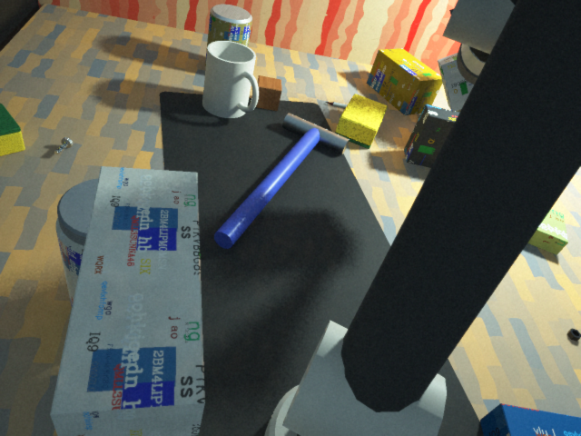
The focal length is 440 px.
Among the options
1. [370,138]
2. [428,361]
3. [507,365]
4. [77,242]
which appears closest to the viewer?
[428,361]

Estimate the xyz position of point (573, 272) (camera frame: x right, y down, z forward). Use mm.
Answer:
(411, 78, 645)

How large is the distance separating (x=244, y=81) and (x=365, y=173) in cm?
24.0

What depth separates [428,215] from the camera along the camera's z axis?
0.229m

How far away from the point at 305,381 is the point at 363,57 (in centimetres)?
88.3

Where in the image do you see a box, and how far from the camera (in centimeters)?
(136, 312), 20.9 centimeters

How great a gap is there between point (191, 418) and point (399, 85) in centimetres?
80.5

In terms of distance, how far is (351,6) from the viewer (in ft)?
3.061

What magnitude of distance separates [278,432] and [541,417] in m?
0.251

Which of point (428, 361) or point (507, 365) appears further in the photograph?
point (507, 365)

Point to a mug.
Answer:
(229, 80)

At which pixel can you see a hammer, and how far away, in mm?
(279, 175), 614 mm

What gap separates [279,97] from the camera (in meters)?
0.765

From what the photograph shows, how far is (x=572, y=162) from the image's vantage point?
197 millimetres

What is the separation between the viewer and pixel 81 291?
21.0cm

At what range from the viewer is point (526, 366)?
504 mm

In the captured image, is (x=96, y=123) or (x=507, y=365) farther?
(x=96, y=123)

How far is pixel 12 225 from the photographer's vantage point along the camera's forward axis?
48.8cm

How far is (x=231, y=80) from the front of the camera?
2.257 ft

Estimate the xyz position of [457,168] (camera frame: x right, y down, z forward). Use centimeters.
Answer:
(8.1, -2.4, 21.4)
